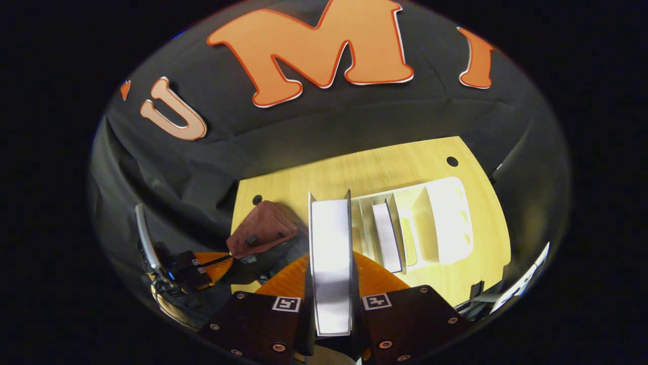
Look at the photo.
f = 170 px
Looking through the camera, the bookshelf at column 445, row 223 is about thirty centimetres away.
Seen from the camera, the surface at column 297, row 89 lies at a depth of twenty-nine centimetres.
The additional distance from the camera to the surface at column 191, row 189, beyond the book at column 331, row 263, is thirty-eight centimetres.
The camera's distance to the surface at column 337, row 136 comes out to forty-nine centimetres.
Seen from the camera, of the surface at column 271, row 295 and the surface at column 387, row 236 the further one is the surface at column 387, row 236.
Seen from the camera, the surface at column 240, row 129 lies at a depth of thirty-nine centimetres.
